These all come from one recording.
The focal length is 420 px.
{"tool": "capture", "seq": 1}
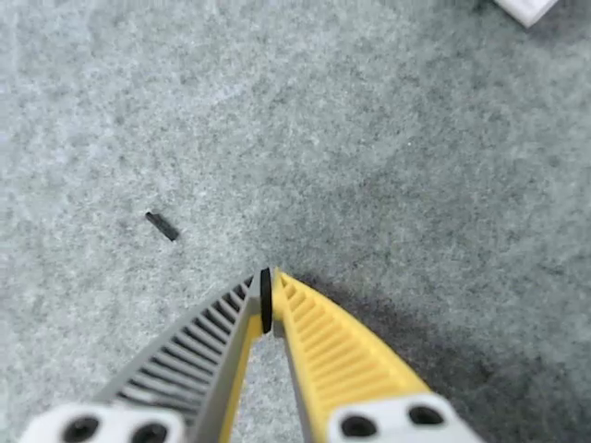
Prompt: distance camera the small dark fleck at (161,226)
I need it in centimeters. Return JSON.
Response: {"estimate_cm": 14.2}

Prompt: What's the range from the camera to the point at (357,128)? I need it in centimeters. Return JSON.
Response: {"estimate_cm": 13.5}

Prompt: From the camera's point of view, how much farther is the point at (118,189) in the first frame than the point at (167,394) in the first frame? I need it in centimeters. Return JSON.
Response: {"estimate_cm": 6.4}

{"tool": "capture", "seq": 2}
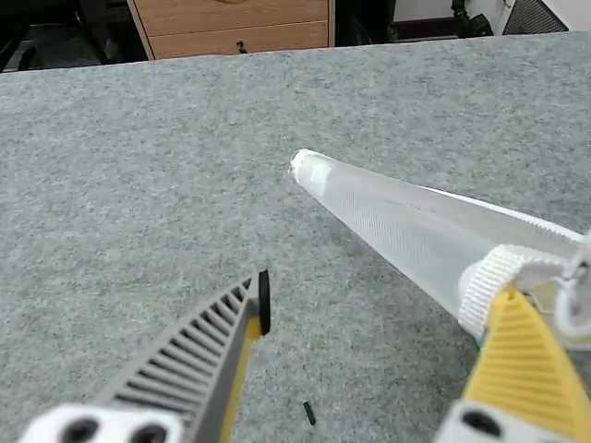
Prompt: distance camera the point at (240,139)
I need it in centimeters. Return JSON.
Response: {"estimate_cm": 38.7}

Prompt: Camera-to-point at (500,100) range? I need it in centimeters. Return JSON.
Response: {"estimate_cm": 39.8}

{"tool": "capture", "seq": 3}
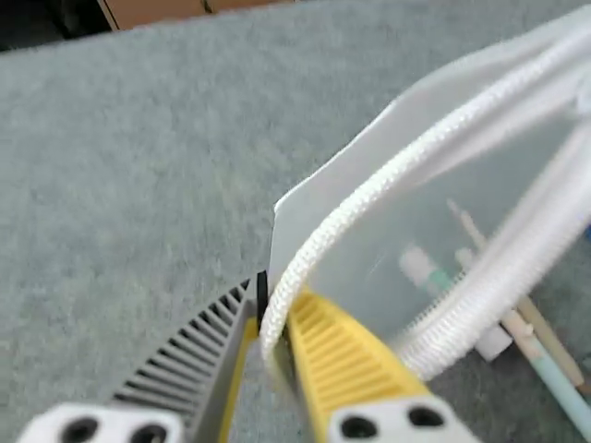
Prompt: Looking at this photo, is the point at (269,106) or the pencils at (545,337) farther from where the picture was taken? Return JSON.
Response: {"estimate": "point at (269,106)"}

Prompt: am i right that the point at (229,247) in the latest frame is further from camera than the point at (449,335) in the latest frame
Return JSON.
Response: {"estimate": true}

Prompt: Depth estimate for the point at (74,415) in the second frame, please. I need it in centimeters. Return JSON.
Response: {"estimate_cm": 7.1}

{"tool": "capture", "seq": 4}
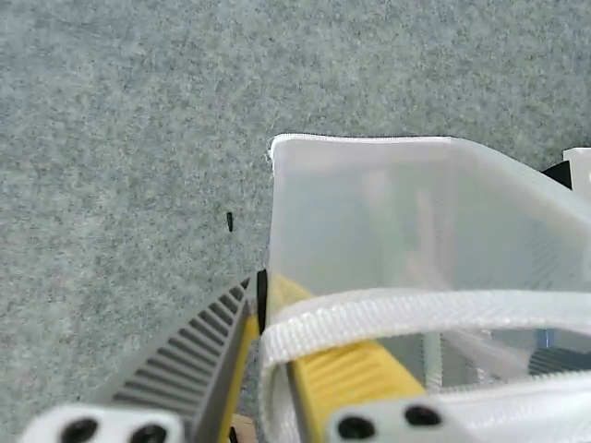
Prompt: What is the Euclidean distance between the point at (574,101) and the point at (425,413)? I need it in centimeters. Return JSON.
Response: {"estimate_cm": 35.6}

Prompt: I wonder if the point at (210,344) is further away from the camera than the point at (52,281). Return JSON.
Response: {"estimate": false}

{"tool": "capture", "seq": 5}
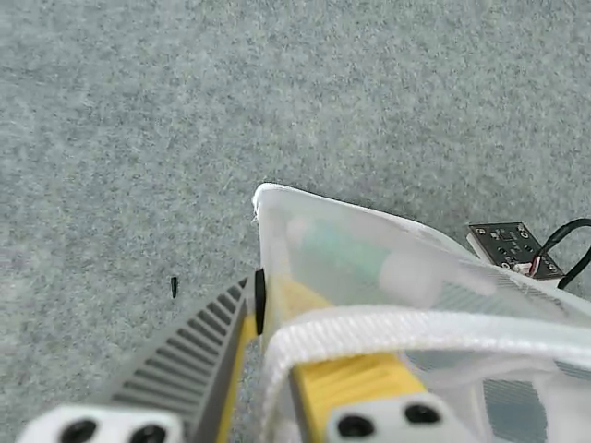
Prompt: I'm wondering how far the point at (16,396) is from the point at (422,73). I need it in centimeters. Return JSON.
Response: {"estimate_cm": 33.4}

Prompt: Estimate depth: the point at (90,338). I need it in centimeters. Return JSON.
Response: {"estimate_cm": 24.3}

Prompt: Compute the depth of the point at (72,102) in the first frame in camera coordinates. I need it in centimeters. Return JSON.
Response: {"estimate_cm": 15.2}

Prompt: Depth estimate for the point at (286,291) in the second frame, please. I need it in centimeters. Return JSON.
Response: {"estimate_cm": 29.2}

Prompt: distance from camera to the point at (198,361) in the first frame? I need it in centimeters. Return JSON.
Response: {"estimate_cm": 9.1}

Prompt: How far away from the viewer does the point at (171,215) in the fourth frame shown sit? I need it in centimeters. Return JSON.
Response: {"estimate_cm": 26.3}

